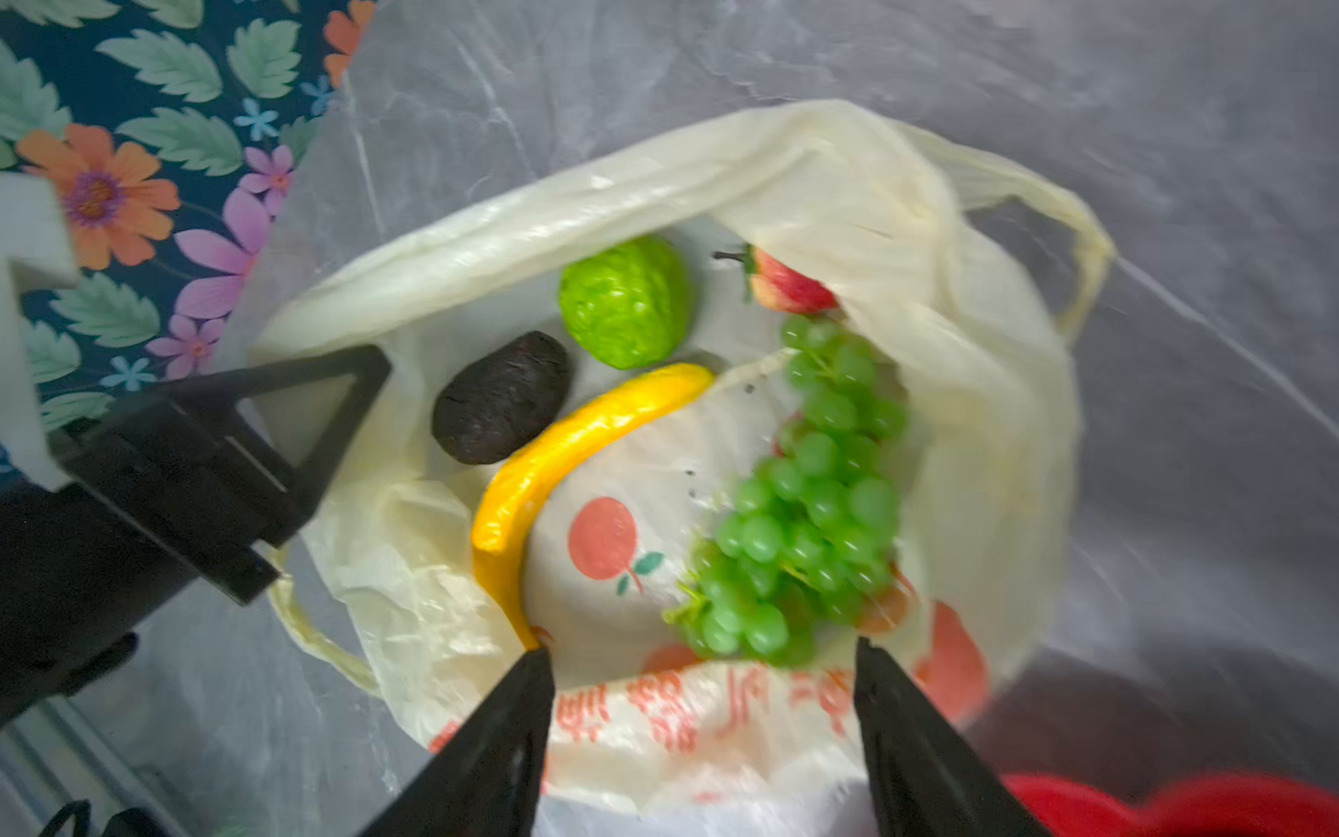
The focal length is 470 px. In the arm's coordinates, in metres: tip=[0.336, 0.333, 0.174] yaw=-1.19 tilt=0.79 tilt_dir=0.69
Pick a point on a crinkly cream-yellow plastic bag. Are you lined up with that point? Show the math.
Crinkly cream-yellow plastic bag: pixel (820, 181)
Going straight down, the gripper lands at: (773, 604)
Error right in the image ≈ 0.033 m
Error up in the image ≈ 0.136 m
Image right, in the arm's axes = (cos(yaw), sin(yaw)) = (cos(-1.19), sin(-1.19)) = (0.372, -0.928)
Image up, in the arm's axes = (-sin(yaw), cos(yaw)) = (0.928, 0.372)
Move = error right × image right + error up × image up = 0.033 × (0.372, -0.928) + 0.136 × (0.928, 0.372) = (0.138, 0.020) m
Goal = tip + move = (0.336, 0.333) + (0.138, 0.020) = (0.474, 0.353) m
Distance to move = √(0.138² + 0.020²) = 0.139 m
Lined up (within 0.02 m)? 0.139 ≥ 0.02, so no
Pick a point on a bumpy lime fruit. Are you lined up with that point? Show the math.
Bumpy lime fruit: pixel (625, 294)
Going straight down, the gripper lands at: (773, 604)
Error right in the image ≈ -0.068 m
Error up in the image ≈ 0.142 m
Image right, in the arm's axes = (cos(yaw), sin(yaw)) = (cos(-1.19), sin(-1.19)) = (0.372, -0.928)
Image up, in the arm's axes = (-sin(yaw), cos(yaw)) = (0.928, 0.372)
Move = error right × image right + error up × image up = -0.068 × (0.372, -0.928) + 0.142 × (0.928, 0.372) = (0.106, 0.116) m
Goal = tip + move = (0.336, 0.333) + (0.106, 0.116) = (0.442, 0.449) m
Distance to move = √(0.106² + 0.116²) = 0.157 m
Lined up (within 0.02 m)? 0.157 ≥ 0.02, so no
